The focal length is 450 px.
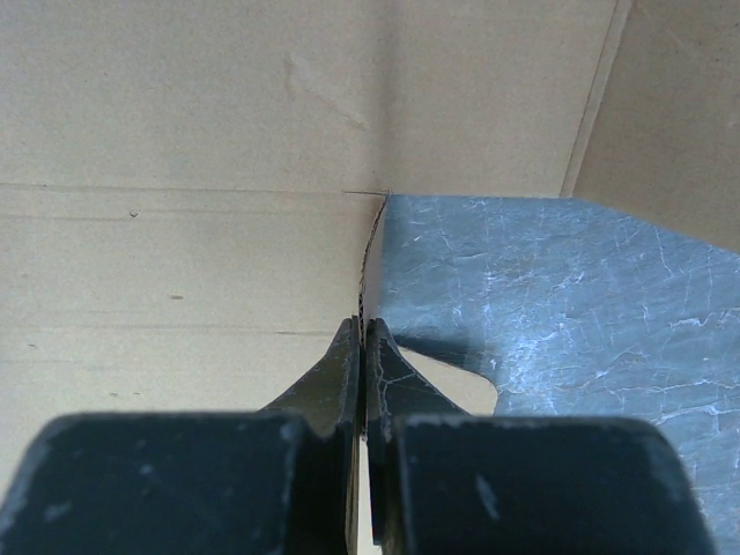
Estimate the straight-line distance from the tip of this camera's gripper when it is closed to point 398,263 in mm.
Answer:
33

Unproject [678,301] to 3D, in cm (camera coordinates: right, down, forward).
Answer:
(13.0, 0.9, 18.8)

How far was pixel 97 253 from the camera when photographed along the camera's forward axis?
0.158m

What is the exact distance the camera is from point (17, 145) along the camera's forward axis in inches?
5.41

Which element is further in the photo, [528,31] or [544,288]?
[544,288]

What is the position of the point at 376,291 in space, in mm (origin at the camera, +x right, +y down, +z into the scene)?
(3, 5, 176)

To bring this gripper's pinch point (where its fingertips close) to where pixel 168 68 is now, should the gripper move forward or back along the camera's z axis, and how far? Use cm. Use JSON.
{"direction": "back", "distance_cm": 2.1}

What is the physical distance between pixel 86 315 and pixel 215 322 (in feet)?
0.160

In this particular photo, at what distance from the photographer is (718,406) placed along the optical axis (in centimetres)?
22.7

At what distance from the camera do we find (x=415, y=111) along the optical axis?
0.140m

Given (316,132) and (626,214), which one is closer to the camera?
(316,132)

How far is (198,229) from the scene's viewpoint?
15.6 centimetres

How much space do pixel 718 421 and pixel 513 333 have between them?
0.452 feet

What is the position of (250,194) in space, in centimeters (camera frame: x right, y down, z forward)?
(-4.0, -2.8, 15.1)

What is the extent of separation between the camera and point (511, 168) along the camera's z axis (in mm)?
152

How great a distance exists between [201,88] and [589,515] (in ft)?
0.462

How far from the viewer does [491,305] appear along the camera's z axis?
7.21 inches

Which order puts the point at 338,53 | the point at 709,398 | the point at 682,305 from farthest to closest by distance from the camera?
the point at 709,398
the point at 682,305
the point at 338,53

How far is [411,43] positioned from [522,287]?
0.100 meters

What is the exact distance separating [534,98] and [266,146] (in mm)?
86

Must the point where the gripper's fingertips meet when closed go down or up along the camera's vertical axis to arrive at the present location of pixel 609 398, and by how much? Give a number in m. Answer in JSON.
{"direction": "down", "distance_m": 0.041}

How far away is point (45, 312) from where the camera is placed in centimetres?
17.0

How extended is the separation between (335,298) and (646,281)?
0.126 meters

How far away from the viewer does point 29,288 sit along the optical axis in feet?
0.539

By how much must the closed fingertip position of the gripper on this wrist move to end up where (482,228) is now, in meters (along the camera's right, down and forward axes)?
(0.043, -0.035, 0.014)

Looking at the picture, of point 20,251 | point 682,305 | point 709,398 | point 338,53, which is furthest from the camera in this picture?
point 709,398
